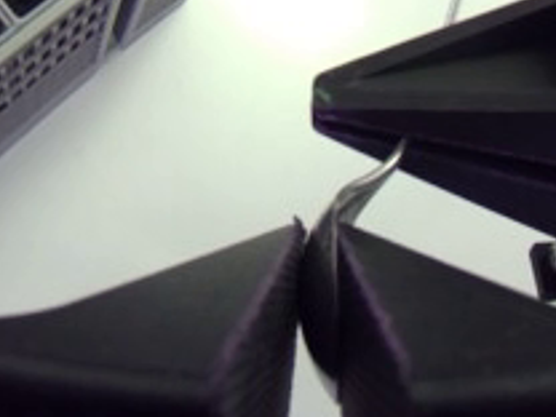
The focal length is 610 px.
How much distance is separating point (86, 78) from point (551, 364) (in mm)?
252

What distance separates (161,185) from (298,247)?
183 mm

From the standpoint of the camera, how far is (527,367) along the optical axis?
0.144ft

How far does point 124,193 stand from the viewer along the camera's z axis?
26.8 cm

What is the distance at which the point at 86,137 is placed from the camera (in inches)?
10.40

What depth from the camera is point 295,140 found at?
0.985ft

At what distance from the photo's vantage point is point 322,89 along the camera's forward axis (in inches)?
4.87

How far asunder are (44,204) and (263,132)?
0.111m

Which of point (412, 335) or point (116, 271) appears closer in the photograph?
point (412, 335)

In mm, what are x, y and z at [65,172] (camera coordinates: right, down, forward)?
(-95, -13, 259)

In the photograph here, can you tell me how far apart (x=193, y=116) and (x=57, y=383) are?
9.77 inches

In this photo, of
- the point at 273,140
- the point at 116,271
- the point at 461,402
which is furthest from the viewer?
the point at 273,140

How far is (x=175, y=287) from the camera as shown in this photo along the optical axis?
70mm

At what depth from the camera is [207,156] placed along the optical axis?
284mm

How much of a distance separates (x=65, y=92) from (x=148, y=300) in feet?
0.679

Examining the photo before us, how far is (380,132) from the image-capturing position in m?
0.124

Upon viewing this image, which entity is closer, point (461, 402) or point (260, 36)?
point (461, 402)

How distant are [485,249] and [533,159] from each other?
225 millimetres

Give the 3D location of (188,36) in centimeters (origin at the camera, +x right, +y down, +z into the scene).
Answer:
(-4.5, -8.3, 28.6)

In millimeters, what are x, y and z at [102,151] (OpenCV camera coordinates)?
(-79, -24, 266)

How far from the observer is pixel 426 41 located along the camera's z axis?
12.5 centimetres

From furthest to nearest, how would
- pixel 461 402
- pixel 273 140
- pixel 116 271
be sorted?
pixel 273 140 > pixel 116 271 > pixel 461 402

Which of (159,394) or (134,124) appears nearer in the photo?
(159,394)
